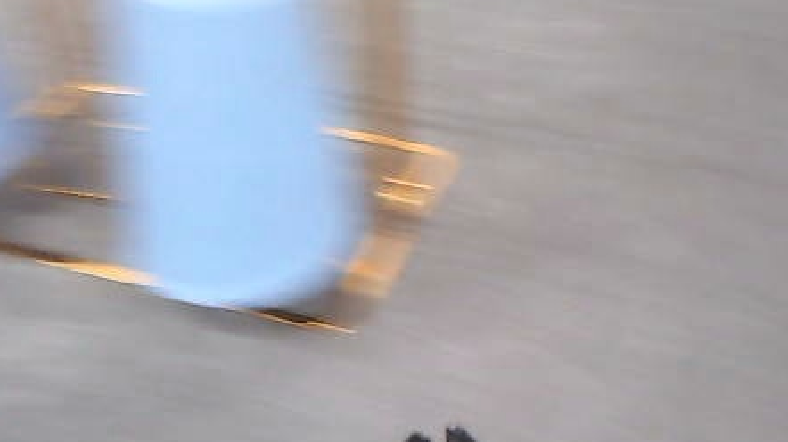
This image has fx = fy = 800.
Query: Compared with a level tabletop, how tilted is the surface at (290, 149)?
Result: About 82 deg.
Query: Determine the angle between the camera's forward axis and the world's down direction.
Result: About 48 deg.
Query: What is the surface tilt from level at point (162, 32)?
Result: About 71 deg.
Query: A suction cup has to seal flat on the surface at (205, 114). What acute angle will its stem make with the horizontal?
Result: About 12 deg.
